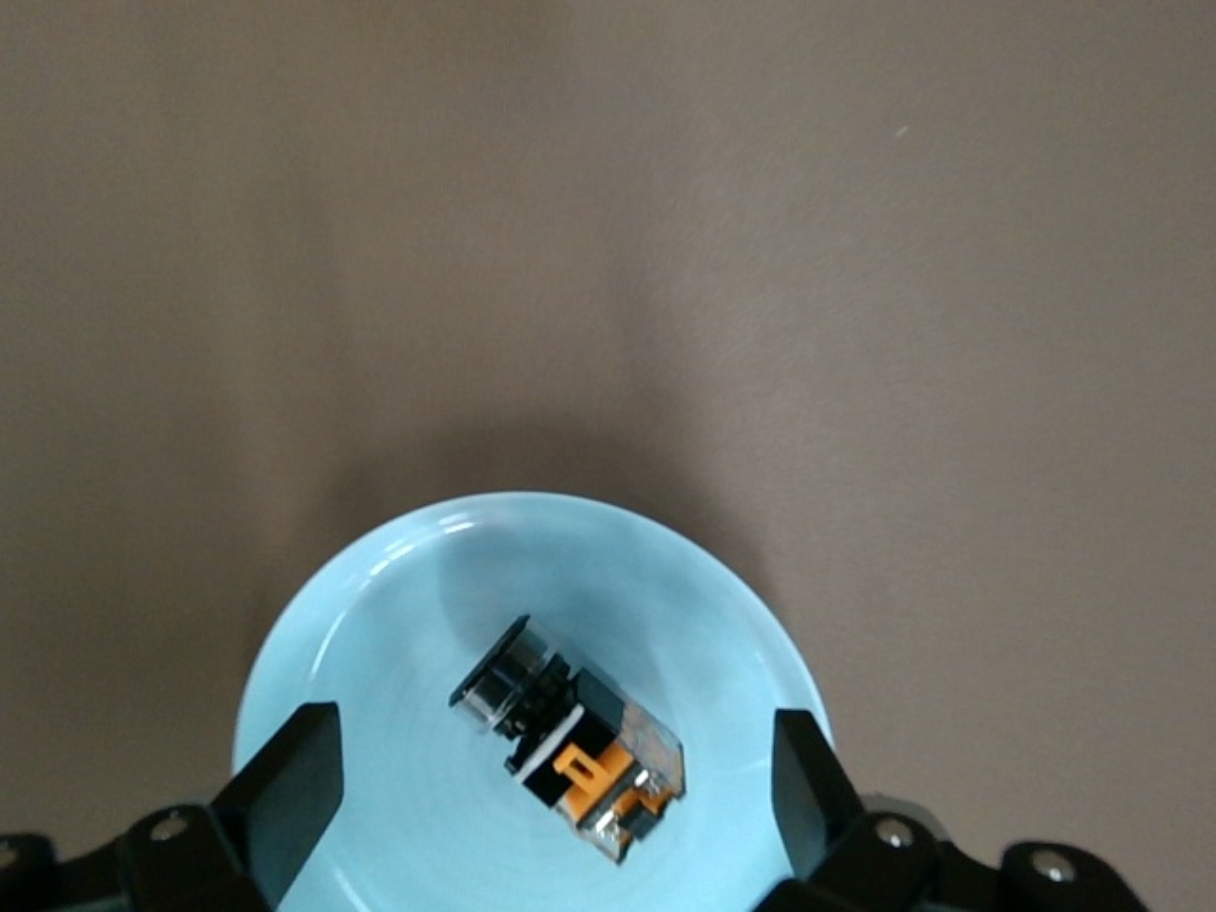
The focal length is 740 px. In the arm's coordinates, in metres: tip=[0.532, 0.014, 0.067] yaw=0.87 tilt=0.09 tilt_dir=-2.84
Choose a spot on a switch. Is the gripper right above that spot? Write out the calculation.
Switch: at (570, 741)
Going straight down, the gripper lands at: (592, 633)
Gap right in the picture ≈ -0.004 m
Gap up in the picture ≈ -0.020 m
Picture right, in the arm's axes = (cos(yaw), sin(yaw)) = (cos(0.87), sin(0.87)) = (0.645, 0.764)
Picture up, in the arm's axes = (-sin(yaw), cos(yaw)) = (-0.764, 0.645)
Move = gap right × picture right + gap up × picture up = -0.004 × (0.645, 0.764) + (-0.020) × (-0.764, 0.645) = (0.013, -0.016) m
Goal = tip + move = (0.532, 0.014) + (0.013, -0.016) = (0.545, -0.002) m
Distance to move = √(0.013² + (-0.016)²) = 0.021 m
Lined up (within 0.02 m)? 0.021 ≥ 0.02, so no
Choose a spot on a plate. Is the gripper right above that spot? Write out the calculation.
Plate: at (363, 648)
Going straight down, the gripper lands at: (592, 633)
Gap right in the picture ≈ -0.074 m
Gap up in the picture ≈ -0.005 m
Picture right, in the arm's axes = (cos(yaw), sin(yaw)) = (cos(0.87), sin(0.87)) = (0.645, 0.764)
Picture up, in the arm's axes = (-sin(yaw), cos(yaw)) = (-0.764, 0.645)
Move = gap right × picture right + gap up × picture up = -0.074 × (0.645, 0.764) + (-0.005) × (-0.764, 0.645) = (-0.044, -0.060) m
Goal = tip + move = (0.532, 0.014) + (-0.044, -0.060) = (0.488, -0.046) m
Distance to move = √((-0.044)² + (-0.060)²) = 0.074 m
Lined up (within 0.02 m)? 0.074 ≥ 0.02, so no
